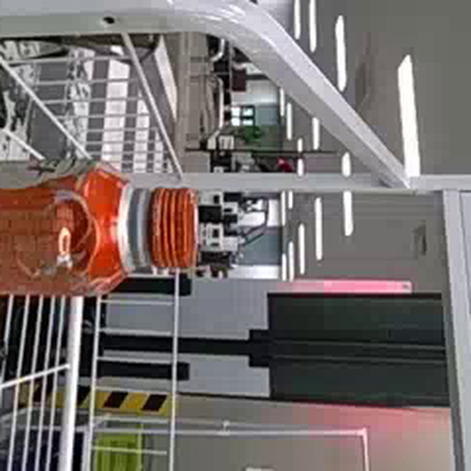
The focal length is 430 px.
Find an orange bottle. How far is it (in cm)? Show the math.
Pixel: (16, 228)
Opposite edges: (48, 163), (48, 293)
Apparent size = 293 - 163 = 130 px
Real size ≈ 5.7 cm
Distance = focal length × real size / apparent size = 430 × 5.7 / 130 = 18.9 cm
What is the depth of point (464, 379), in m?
0.355
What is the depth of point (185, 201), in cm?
19.1
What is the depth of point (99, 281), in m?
0.187
